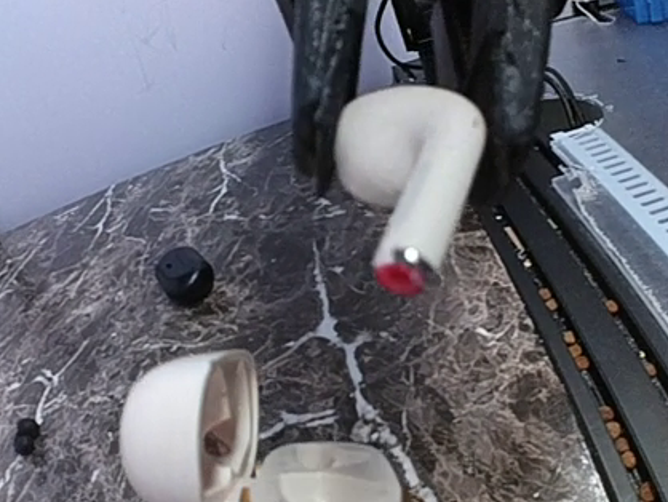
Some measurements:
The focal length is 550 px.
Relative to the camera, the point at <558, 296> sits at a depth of 28cm.
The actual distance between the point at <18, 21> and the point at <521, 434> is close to 80cm.
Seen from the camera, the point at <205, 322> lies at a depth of 37cm.
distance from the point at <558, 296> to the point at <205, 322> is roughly 23cm
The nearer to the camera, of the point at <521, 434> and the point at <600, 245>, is the point at <521, 434>.
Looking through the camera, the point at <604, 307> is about 26cm away.
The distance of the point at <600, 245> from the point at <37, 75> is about 76cm.
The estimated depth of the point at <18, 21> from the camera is 65cm.
